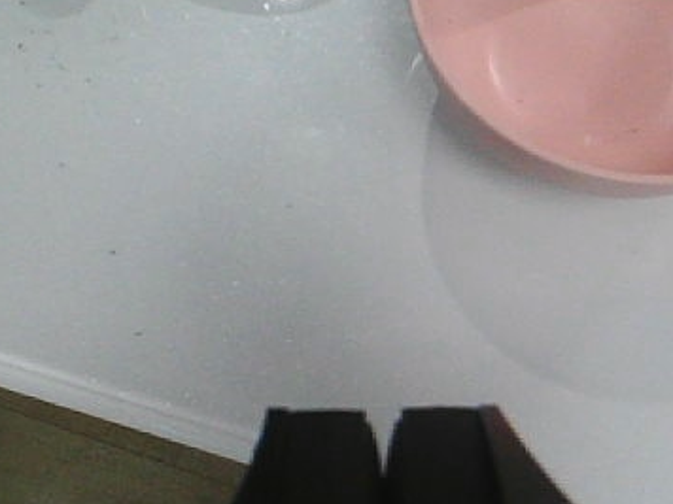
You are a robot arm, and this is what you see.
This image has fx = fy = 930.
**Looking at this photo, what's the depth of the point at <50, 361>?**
Roughly 29.5 cm

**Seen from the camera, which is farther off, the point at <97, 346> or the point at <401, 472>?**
The point at <97, 346>

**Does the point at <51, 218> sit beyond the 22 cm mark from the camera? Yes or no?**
Yes

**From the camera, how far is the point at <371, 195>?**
Roughly 31.0 cm

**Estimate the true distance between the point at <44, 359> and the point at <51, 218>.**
Roughly 4.7 cm

